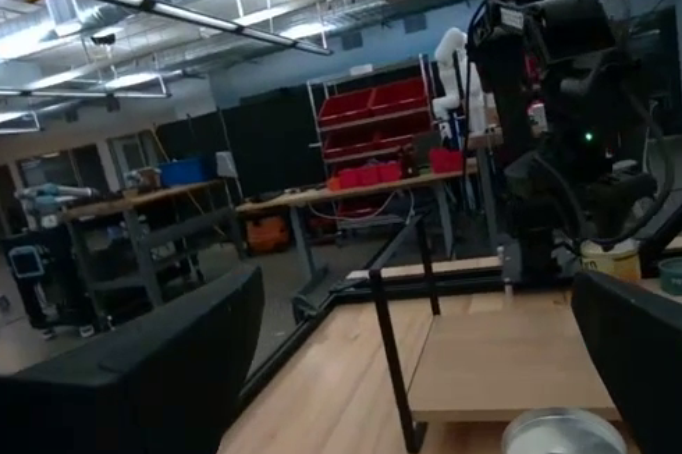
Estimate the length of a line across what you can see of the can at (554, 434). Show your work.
Actual span ≈ 6.5 cm
Endpoints: (504, 434), (618, 434)
Apparent span = 618 - 504 = 114 px
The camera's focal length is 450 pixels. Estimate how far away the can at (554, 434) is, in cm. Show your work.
Depth = focal length × actual span / apparent span = 450 × 6.5 / 114 = 25.7 cm
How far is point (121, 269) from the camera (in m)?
3.693
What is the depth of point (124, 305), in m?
3.758
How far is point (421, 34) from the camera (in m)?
4.713
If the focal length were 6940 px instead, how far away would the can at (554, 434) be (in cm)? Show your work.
Depth = focal length × actual span / apparent span = 6940 × 6.5 / 114 = 395.7 cm
